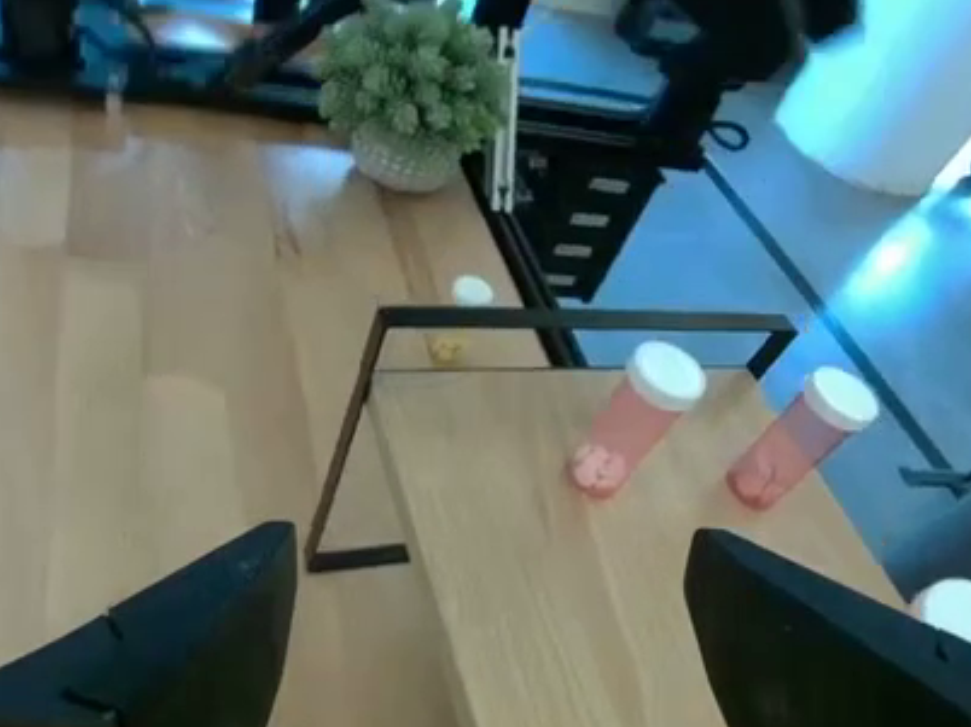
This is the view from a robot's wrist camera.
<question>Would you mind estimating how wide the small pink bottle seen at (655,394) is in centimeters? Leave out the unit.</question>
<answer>2.3</answer>
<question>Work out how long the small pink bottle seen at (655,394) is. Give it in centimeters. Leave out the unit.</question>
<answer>6.6</answer>
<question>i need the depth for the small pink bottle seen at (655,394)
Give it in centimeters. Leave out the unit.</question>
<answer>27.7</answer>
